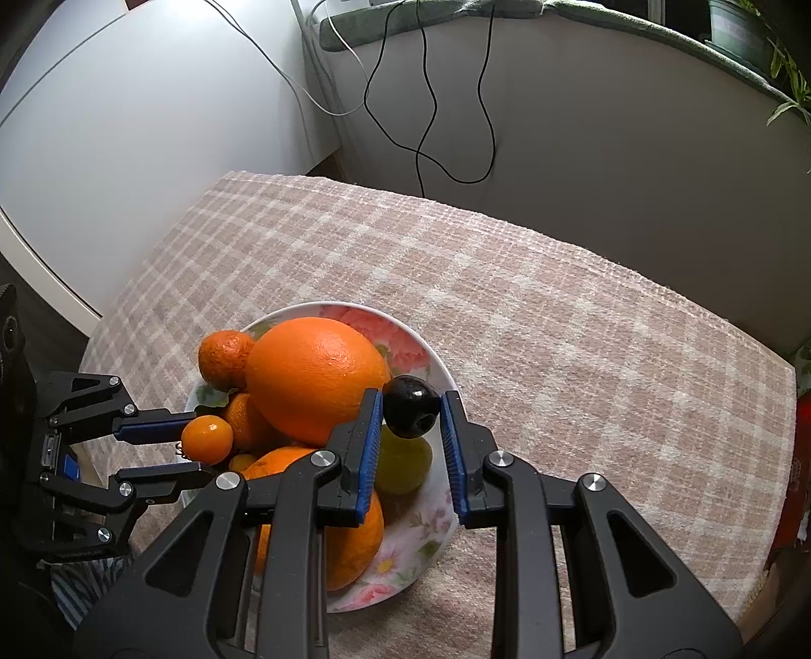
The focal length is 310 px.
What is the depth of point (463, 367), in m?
0.19
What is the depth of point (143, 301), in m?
0.29
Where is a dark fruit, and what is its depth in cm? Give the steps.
Pixel: (409, 399)
Edge pixels: (411, 375), (411, 438)
Span in the image = 438 - 375 = 63 px
True span ≈ 2.6 cm
Distance = focal length · true span / span in the image = 310 · 2.6 / 63 = 12.8 cm
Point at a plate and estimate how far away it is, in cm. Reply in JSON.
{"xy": [420, 520], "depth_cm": 12.1}
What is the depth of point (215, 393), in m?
0.17
